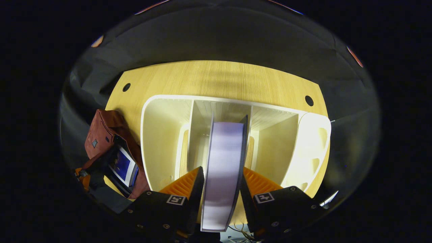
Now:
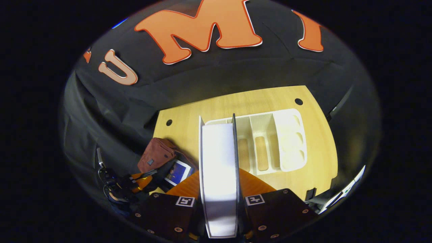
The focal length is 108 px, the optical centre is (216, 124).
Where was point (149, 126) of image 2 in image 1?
[106, 90]
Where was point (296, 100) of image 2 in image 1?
[307, 97]
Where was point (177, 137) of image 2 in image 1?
[128, 109]
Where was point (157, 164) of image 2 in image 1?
[100, 149]
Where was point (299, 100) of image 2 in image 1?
[310, 98]
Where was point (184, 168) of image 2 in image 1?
[128, 160]
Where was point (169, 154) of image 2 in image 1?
[110, 137]
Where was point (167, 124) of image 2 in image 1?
[124, 89]
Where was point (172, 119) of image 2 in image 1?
[131, 83]
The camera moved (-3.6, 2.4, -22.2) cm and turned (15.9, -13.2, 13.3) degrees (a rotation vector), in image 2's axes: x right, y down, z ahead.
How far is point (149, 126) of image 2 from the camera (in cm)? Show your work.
Same point in image 1: (106, 90)
Lens distortion: too large to triangulate
Depth ≈ 75.2 cm
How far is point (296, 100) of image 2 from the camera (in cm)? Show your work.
Same point in image 1: (307, 97)
Lens distortion: too large to triangulate
Depth ≈ 50.8 cm
